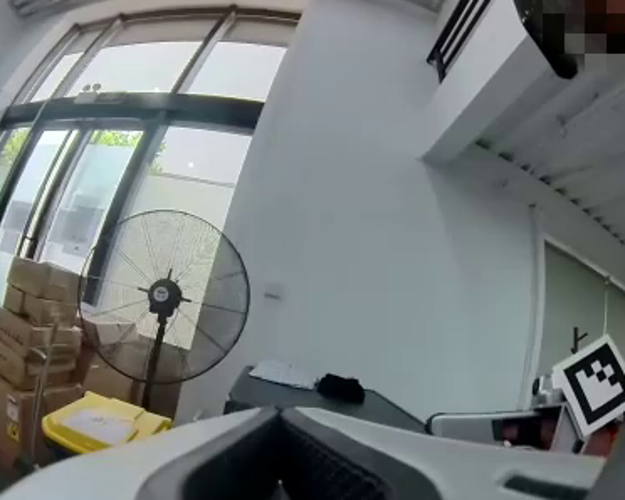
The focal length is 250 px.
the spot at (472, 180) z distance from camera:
186.8 cm.
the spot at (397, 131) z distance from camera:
187.1 cm.
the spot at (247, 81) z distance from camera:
224.8 cm.
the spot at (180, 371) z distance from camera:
97.9 cm.
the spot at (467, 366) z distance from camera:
144.9 cm.
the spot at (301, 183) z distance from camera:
162.5 cm.
